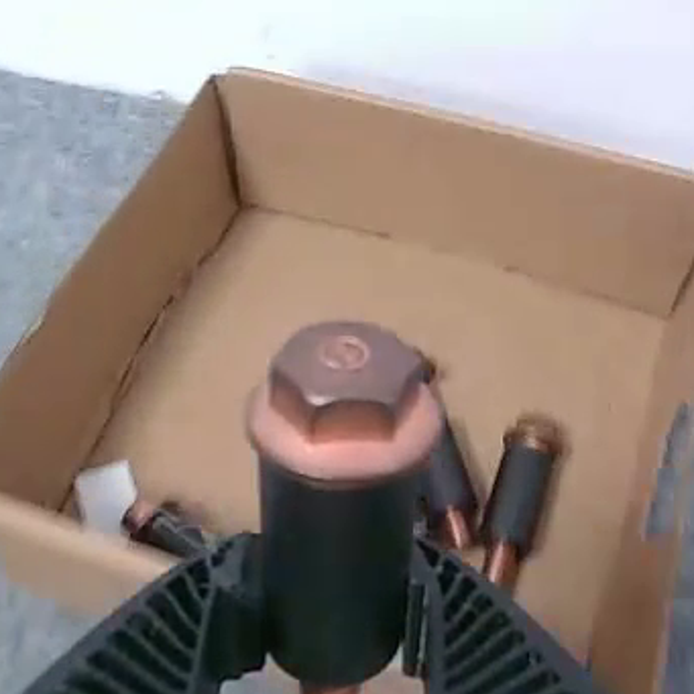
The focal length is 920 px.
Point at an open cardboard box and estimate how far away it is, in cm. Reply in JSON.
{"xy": [304, 149], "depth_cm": 35.4}
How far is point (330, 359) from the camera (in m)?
0.102
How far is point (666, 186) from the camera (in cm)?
31.6
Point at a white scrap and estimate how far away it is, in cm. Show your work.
Position in the image: (104, 491)
Endpoints: (77, 509), (136, 493)
Size in pixels = sqrt((136 - 77)^2 + (509 - 493)^2) = 61 px
True size: about 2.0 cm
Distance from the camera = focal length * true size / size in pixels = 920 * 2.0 / 61 = 30.2 cm
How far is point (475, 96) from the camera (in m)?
0.390
